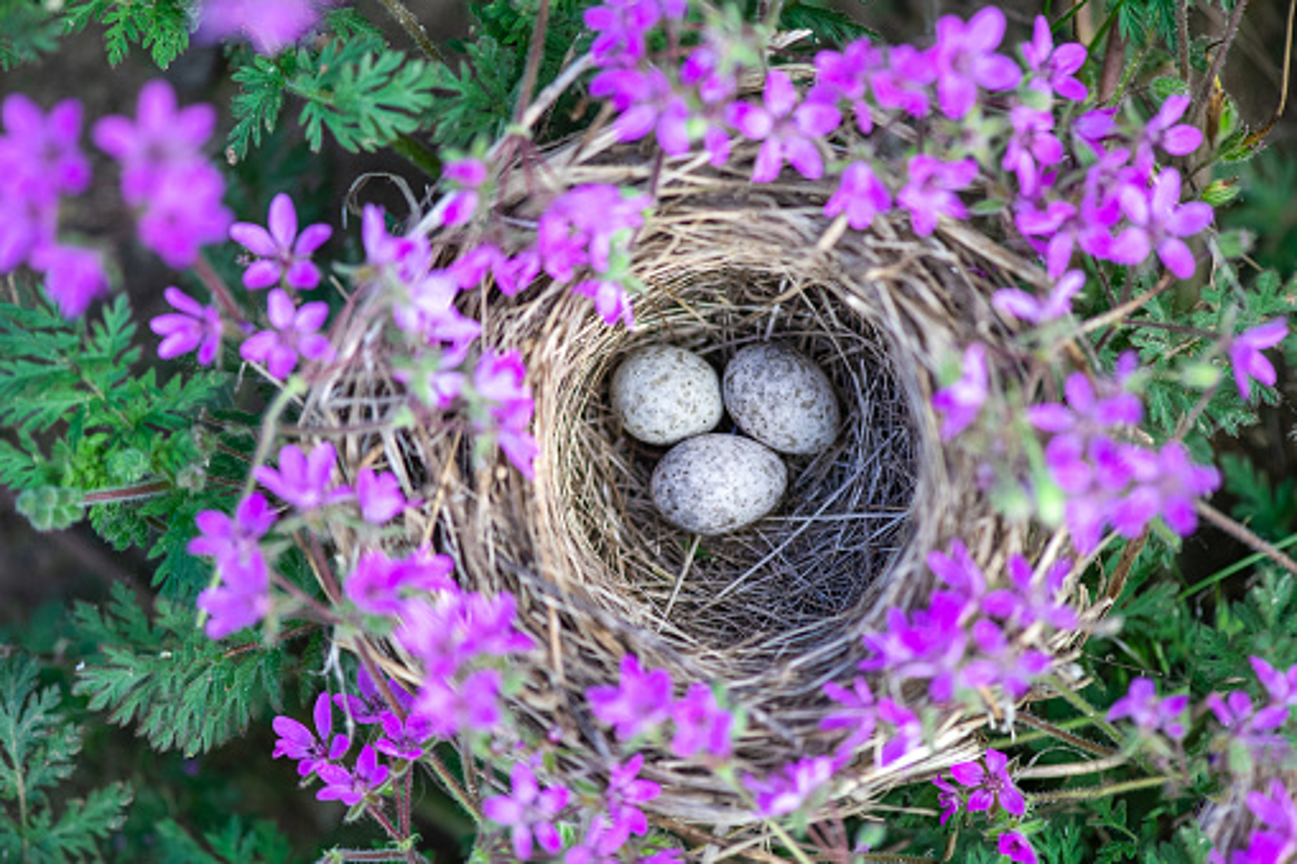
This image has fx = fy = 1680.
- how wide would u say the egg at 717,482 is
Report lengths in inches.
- 0.6 inches
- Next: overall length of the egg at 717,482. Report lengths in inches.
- 0.9 inches
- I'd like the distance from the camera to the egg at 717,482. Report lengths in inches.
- 10.7 inches
